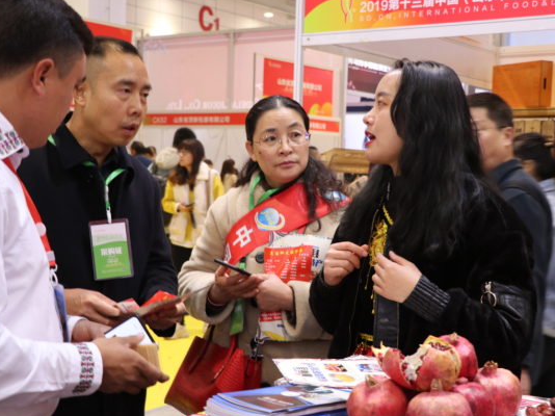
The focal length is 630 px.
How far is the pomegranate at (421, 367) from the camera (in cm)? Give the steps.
Opposite edges: (378, 362), (460, 359)
True size ≈ 14.5 cm
Apparent size = sqrt((460 - 378)^2 + (362 - 359)^2) = 82 px
Depth = focal length * true size / apparent size = 630 * 14.5 / 82 = 111.4 cm
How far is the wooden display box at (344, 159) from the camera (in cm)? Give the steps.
Opposite edges: (320, 159), (369, 163)
True size ≈ 28.3 cm
Apparent size = sqrt((369 - 320)^2 + (163 - 159)^2) = 49 px
Depth = focal length * true size / apparent size = 630 * 28.3 / 49 = 363.9 cm
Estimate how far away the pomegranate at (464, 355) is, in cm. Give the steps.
Opposite edges: (451, 333), (473, 379)
True size ≈ 9.6 cm
Apparent size = sqrt((473 - 451)^2 + (379 - 333)^2) = 51 px
Depth = focal length * true size / apparent size = 630 * 9.6 / 51 = 118.6 cm
